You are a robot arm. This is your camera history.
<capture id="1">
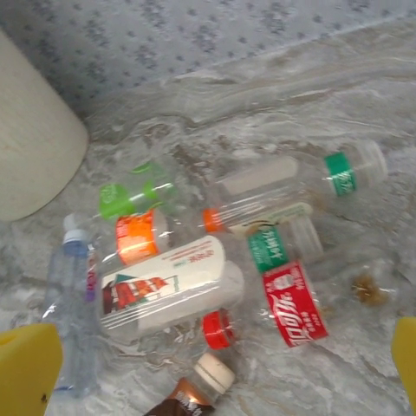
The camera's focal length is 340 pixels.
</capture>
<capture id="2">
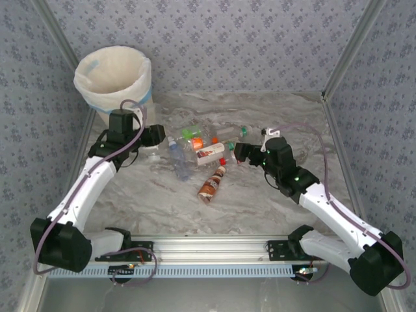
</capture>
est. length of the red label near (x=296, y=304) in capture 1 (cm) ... 5.7
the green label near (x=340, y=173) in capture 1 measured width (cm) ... 2.1
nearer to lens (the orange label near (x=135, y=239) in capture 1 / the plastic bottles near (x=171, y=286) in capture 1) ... plastic bottles
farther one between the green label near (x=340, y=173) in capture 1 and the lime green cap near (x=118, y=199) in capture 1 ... lime green cap
